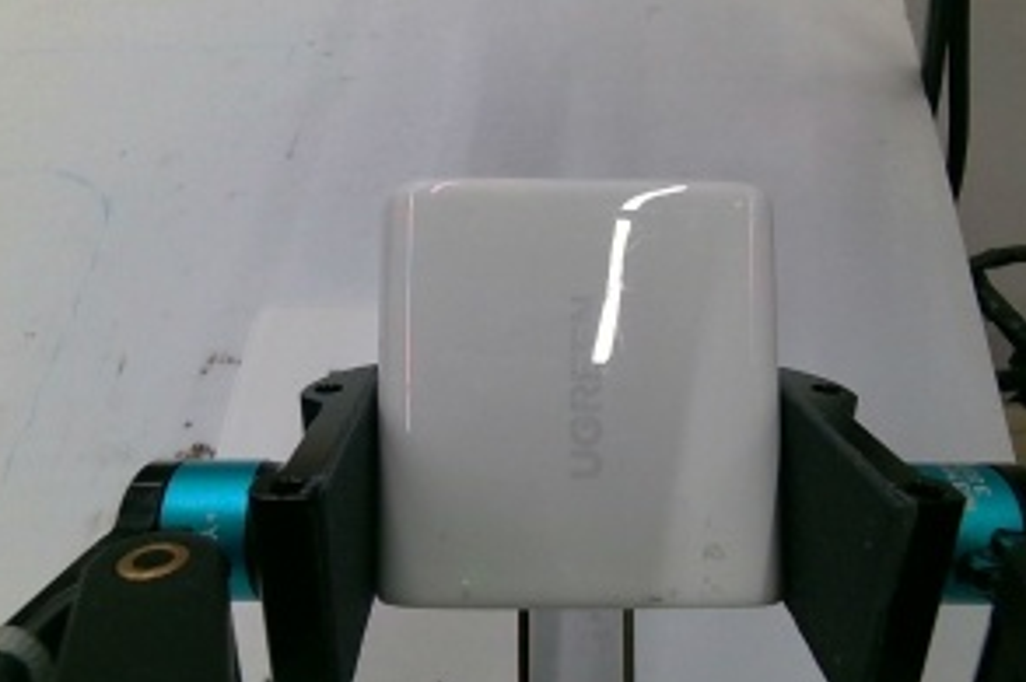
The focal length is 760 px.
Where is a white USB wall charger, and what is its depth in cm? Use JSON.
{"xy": [579, 389], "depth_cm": 7.9}
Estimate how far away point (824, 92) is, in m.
0.28
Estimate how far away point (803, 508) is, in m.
0.08
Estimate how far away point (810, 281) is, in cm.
24.6
